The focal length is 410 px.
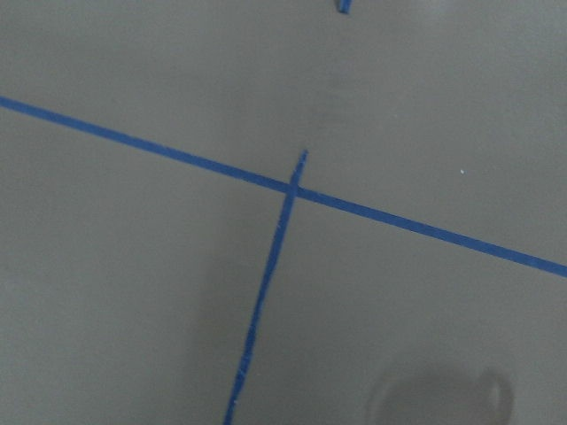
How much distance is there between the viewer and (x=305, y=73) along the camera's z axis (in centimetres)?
39.6

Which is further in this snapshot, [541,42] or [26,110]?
[26,110]

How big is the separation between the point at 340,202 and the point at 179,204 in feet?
0.51

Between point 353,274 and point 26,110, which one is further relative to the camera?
point 26,110

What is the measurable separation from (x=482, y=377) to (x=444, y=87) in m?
0.27

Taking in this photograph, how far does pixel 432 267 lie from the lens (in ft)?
1.26

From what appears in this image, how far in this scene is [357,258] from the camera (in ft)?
1.27

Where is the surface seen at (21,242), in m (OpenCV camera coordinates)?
(-0.261, 0.027, 0.409)

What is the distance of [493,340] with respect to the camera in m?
0.38

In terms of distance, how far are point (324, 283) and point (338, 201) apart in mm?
79

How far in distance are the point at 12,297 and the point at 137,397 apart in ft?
0.52

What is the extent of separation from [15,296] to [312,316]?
29.5 centimetres

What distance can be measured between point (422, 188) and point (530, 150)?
10.5 cm

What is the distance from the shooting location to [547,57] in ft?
1.26

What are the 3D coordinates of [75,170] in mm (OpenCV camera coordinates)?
(-206, -44, 408)

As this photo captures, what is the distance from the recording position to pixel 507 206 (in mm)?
381

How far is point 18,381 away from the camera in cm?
40.5

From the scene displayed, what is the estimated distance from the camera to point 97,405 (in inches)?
15.68

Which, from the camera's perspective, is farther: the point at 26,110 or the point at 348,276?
the point at 26,110

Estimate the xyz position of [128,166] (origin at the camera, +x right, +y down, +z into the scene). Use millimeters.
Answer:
(-153, -47, 404)

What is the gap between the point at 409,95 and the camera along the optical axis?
390 mm
